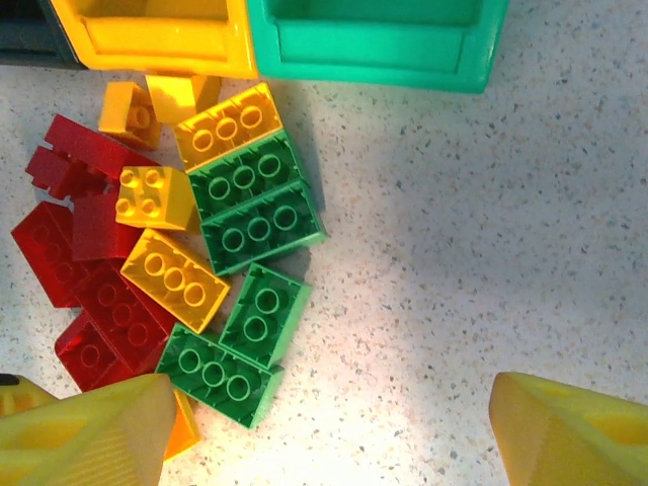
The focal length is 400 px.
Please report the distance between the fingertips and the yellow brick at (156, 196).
16.4 cm

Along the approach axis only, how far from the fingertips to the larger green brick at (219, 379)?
9.2 cm

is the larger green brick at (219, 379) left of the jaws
yes

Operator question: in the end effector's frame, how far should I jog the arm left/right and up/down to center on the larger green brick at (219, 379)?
left by 6.0 cm; down by 8.7 cm

